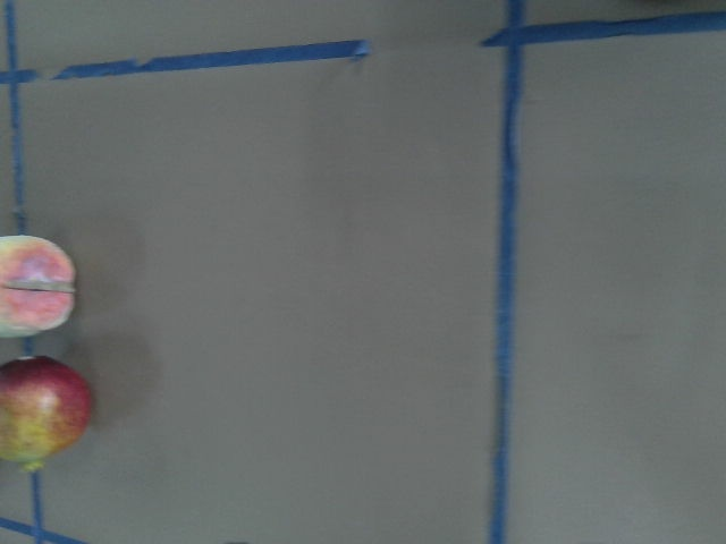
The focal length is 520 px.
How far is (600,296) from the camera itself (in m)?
0.298

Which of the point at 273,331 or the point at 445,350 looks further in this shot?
the point at 273,331

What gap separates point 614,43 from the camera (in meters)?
0.284

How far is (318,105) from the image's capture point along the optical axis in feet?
1.123

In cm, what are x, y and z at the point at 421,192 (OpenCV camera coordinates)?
(3.5, -4.9, 32.6)

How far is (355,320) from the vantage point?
1.143 feet

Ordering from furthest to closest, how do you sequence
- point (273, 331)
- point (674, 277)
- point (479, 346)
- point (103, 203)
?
point (103, 203)
point (273, 331)
point (479, 346)
point (674, 277)

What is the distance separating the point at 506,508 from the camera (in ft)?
1.073

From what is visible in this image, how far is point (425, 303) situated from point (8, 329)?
299 mm

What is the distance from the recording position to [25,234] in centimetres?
43.9

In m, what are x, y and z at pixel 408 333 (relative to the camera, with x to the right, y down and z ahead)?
(0.029, 0.041, 0.337)

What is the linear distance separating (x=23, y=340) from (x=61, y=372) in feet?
0.253

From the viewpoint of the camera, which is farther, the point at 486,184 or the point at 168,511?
the point at 168,511

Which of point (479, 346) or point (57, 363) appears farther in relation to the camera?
point (57, 363)

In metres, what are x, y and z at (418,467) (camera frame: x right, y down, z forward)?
(0.035, 0.129, 0.344)

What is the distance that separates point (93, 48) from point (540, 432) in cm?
41.9

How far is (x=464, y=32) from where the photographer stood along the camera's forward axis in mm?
308

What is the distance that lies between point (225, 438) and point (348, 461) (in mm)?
99

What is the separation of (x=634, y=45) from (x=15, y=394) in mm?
461

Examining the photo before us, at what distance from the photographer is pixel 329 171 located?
1.129ft

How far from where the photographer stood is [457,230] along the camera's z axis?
0.321 m

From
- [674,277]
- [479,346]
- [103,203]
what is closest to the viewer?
[674,277]

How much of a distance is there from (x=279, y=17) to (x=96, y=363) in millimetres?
302
